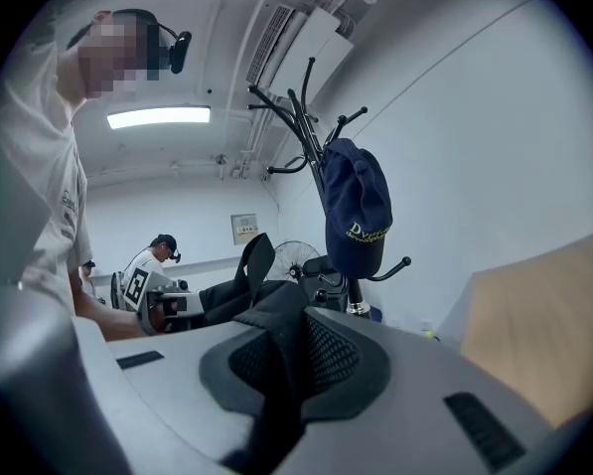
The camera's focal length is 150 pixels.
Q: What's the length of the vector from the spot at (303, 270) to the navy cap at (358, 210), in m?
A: They're about 1.24 m apart.
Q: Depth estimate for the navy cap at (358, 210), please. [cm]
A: It's about 23 cm away.
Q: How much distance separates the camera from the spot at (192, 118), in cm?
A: The spot at (192, 118) sits about 119 cm away.
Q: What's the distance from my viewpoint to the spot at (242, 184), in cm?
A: That's 276 cm.
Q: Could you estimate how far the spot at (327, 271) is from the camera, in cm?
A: It's roughly 129 cm from the lens.
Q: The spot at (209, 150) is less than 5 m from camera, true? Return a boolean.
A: true
